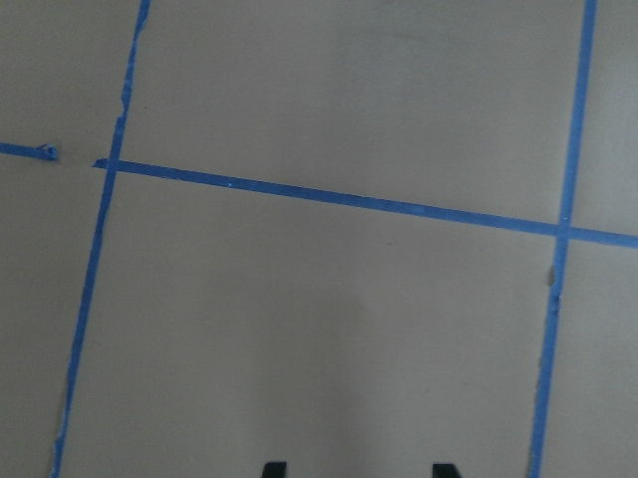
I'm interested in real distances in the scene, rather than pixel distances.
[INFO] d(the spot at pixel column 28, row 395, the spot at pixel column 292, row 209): 29.3 cm.
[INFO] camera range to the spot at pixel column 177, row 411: 40.3 cm.
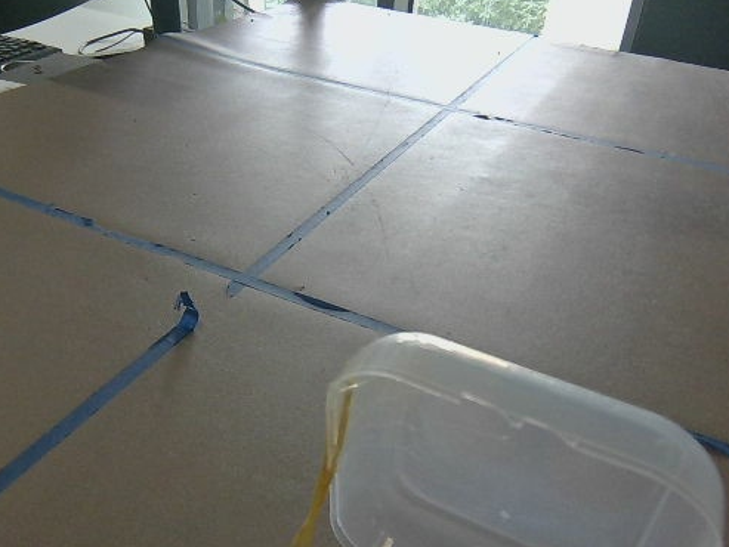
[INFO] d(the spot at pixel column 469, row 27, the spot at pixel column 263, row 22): 32.7 cm.
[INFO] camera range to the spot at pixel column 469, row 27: 111.4 cm.
